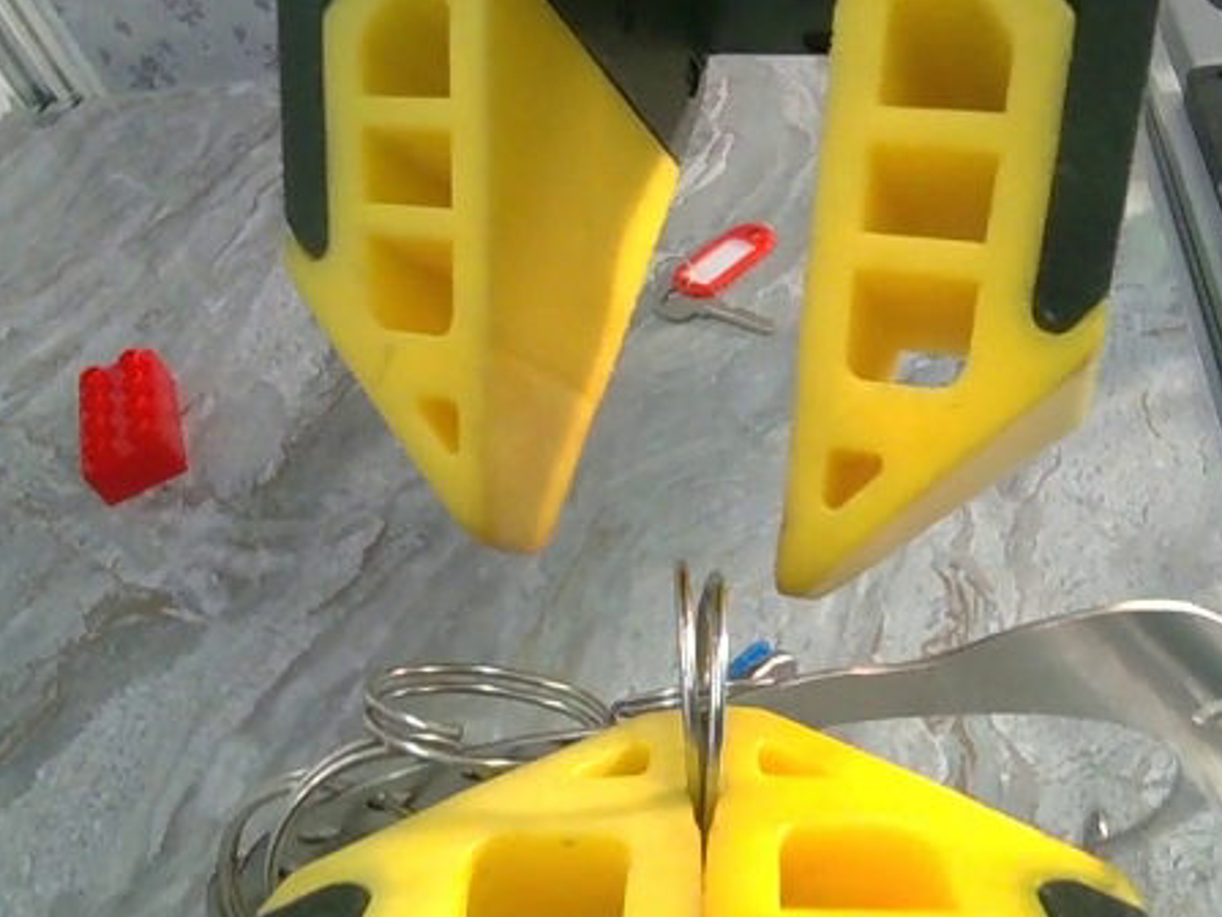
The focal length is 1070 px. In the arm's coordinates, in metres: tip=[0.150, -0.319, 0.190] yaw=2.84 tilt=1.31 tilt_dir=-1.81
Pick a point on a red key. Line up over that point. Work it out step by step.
Red key: pixel (721, 263)
Going straight down, the gripper lands: below the image
Gap right in the image ≈ -0.026 m
Gap up in the image ≈ 0.303 m
Image right, in the arm's axes = (cos(yaw), sin(yaw)) = (cos(2.84), sin(2.84)) = (-0.955, 0.297)
Image up, in the arm's axes = (-sin(yaw), cos(yaw)) = (-0.297, -0.955)
Move = gap right × image right + gap up × image up = -0.026 × (-0.955, 0.297) + 0.303 × (-0.297, -0.955) = (-0.065, -0.297) m
New position = tip + move = (0.150, -0.319) + (-0.065, -0.297) = (0.085, -0.616) m
Distance to move = √((-0.065)² + (-0.297)²) = 0.304 m
Lined up before the move (within 0.02 m)? 0.304 ≥ 0.02, so no
